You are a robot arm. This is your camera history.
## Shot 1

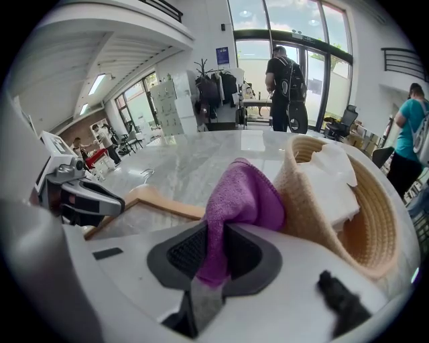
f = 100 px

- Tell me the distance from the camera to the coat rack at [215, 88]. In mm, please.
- Approximately 1803 mm
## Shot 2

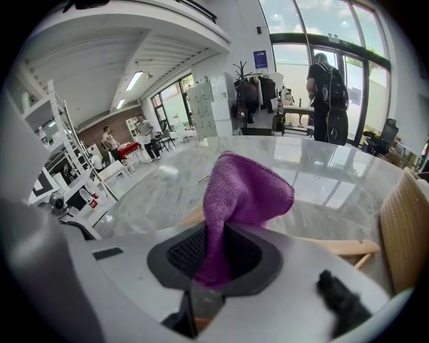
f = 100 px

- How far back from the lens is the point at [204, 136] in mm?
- Approximately 3359 mm
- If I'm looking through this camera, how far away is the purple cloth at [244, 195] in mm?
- Approximately 103 mm
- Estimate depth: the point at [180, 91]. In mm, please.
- Approximately 3401 mm
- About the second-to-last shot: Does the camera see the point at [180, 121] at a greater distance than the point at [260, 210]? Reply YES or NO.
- YES
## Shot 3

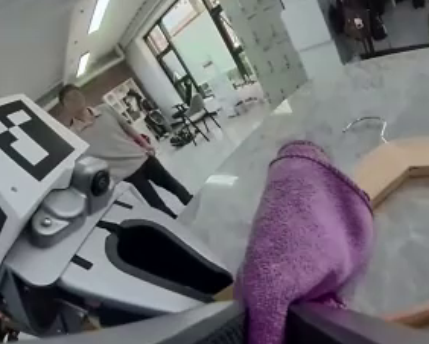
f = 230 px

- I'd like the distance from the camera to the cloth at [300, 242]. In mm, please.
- Approximately 94 mm
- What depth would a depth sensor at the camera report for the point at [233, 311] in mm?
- Approximately 86 mm
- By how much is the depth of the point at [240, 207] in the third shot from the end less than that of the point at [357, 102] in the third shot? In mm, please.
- 195 mm
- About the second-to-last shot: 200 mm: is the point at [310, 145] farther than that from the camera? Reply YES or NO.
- YES
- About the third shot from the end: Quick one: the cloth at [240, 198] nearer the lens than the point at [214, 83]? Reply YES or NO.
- YES
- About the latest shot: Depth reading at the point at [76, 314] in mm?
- Approximately 128 mm
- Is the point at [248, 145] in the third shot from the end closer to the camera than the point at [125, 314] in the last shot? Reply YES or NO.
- NO
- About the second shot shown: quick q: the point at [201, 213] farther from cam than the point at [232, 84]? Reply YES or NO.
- NO
